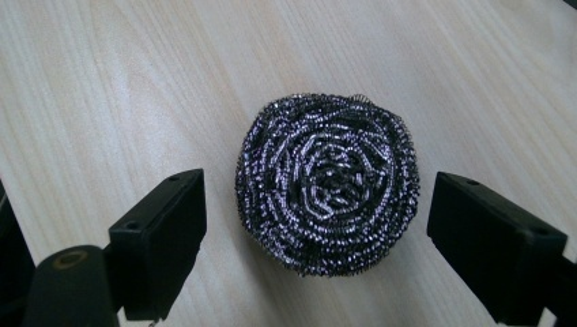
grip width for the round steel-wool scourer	2.2 in
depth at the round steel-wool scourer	3.4 in
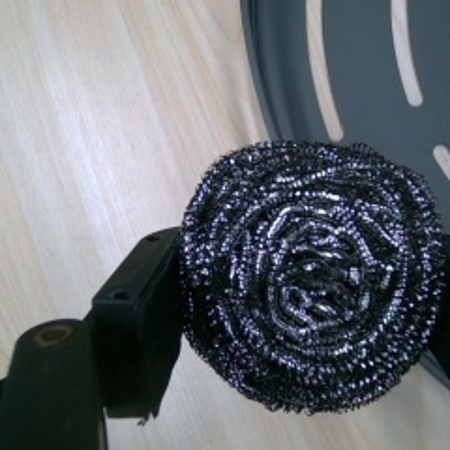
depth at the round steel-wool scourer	3.1 in
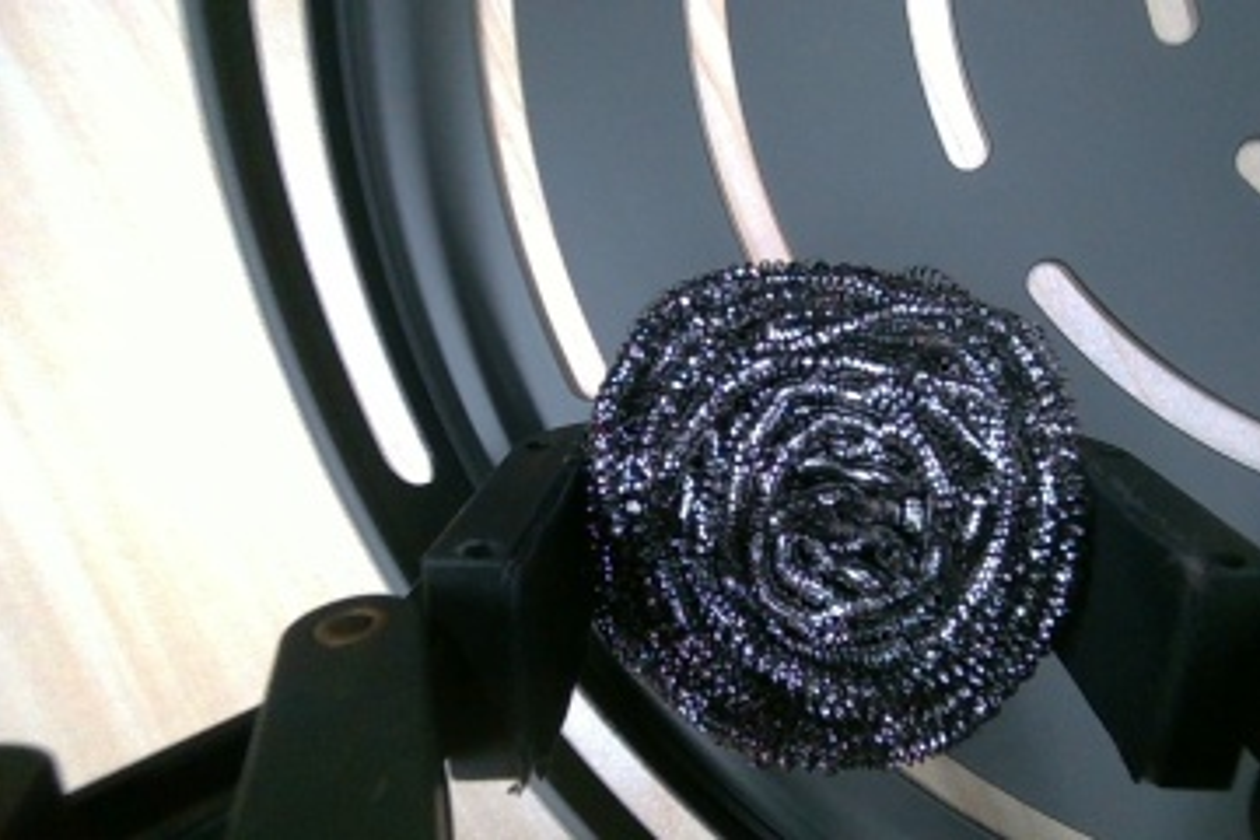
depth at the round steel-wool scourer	3.1 in
